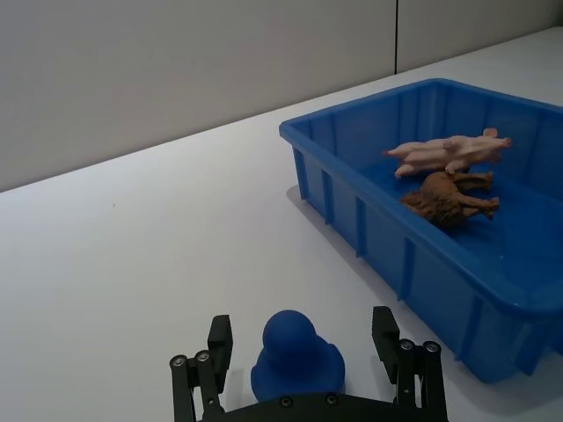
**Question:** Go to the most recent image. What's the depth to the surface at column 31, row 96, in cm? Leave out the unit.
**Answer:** 40.3

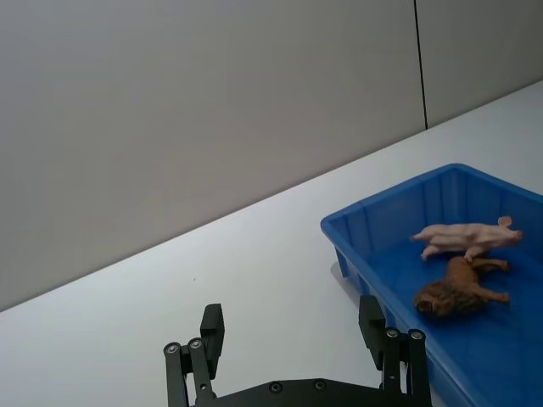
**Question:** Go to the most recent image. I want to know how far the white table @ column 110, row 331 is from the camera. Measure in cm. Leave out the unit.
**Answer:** 38.6

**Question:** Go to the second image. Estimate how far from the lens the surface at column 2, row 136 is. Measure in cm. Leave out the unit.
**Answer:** 43.8

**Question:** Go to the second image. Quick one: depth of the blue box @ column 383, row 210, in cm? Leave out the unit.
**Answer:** 35.4

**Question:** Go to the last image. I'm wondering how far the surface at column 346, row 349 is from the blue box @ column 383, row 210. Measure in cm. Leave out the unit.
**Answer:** 14.5

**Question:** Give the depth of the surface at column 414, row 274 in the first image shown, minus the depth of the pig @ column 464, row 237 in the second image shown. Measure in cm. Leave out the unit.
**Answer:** -12.1

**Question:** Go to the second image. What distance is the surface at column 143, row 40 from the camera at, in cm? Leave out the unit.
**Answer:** 45.7

